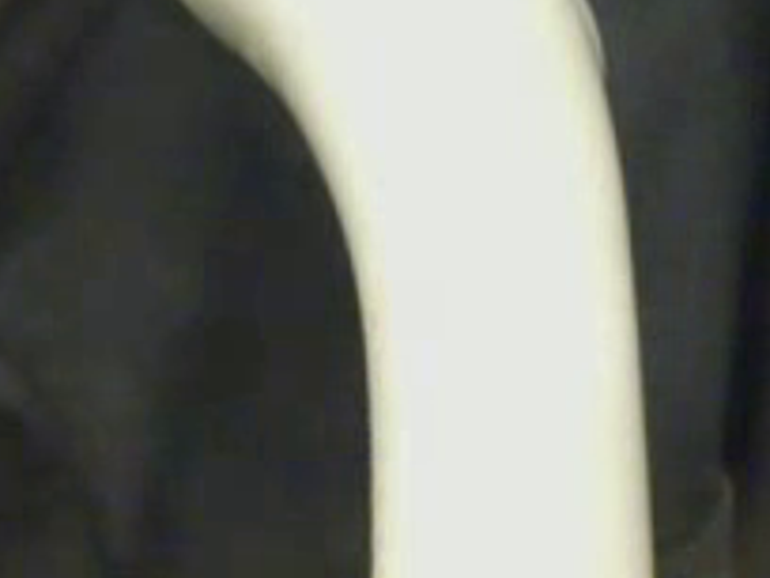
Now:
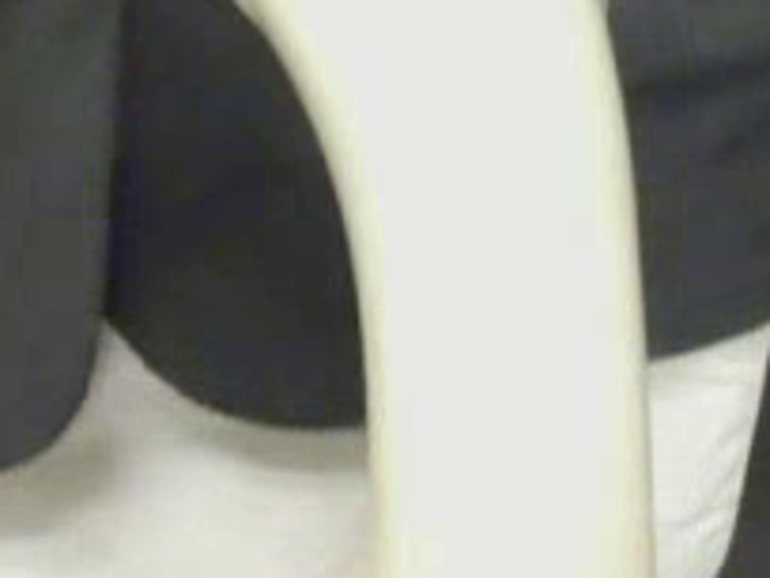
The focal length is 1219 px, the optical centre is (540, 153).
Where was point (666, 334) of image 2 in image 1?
out of view
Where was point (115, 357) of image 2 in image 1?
out of view
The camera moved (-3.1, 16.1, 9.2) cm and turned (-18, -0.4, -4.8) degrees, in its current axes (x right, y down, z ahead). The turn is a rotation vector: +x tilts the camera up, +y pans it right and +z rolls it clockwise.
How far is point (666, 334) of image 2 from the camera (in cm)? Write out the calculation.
In image 1: out of view, so can't triangulate
Depth by eye ≈ 31.7 cm
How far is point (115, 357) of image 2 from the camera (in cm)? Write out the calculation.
In image 1: out of view, so can't triangulate
Depth by eye ≈ 27.3 cm
